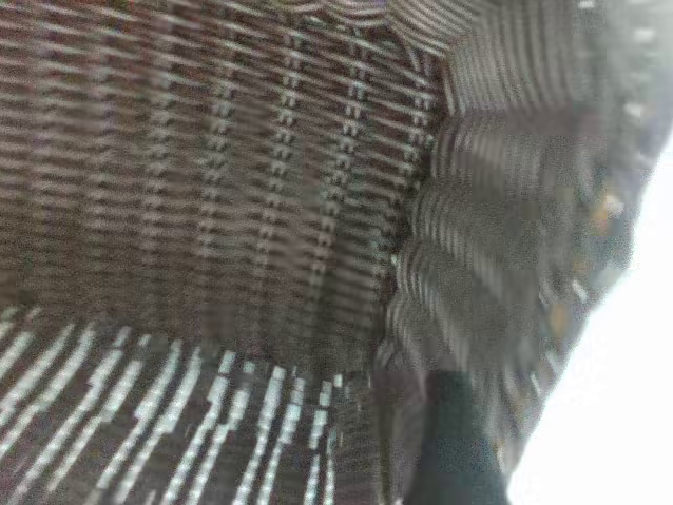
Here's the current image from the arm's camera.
(1) Which one is less deep in the scene, the spot at [437, 405] or the spot at [615, 442]?
Solution: the spot at [437, 405]
(2) From the camera's point of view, is the spot at [654, 273] more than 12 cm away?
Solution: yes
(3) Distance of the spot at [622, 420] from the lens?
Solution: approximately 30.8 cm
